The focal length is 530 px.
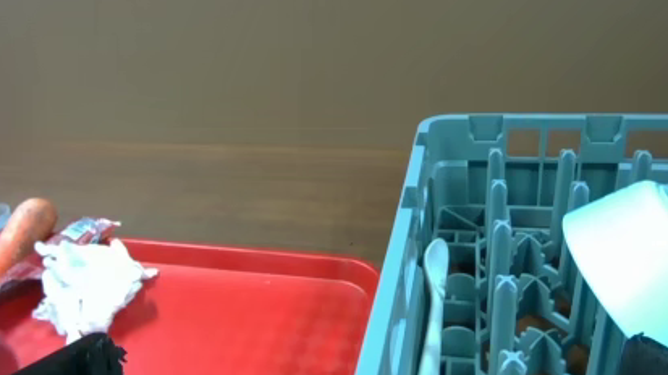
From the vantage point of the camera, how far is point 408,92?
61.7cm

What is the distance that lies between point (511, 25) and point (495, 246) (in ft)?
1.104

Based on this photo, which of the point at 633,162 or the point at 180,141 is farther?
the point at 180,141

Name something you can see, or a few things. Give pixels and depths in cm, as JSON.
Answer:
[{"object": "white spoon", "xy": [432, 348], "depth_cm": 30.5}]

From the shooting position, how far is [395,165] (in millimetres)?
613

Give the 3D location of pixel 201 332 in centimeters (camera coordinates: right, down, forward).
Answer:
(-9.5, 10.5, 39.1)

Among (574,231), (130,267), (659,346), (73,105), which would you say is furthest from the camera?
(73,105)

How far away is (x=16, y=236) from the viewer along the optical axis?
0.469 metres

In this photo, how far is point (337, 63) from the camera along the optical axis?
24.57 inches

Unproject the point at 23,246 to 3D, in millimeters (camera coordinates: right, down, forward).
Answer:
(-264, 50, 466)

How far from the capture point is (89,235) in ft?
1.594

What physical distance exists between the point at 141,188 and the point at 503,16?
1.491 ft

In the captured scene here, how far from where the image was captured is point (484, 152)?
449mm

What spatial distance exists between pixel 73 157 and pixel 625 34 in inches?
27.61

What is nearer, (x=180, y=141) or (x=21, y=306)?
(x=21, y=306)

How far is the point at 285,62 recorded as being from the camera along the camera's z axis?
641mm

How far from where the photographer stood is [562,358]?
0.984 feet

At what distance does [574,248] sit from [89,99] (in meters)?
0.686
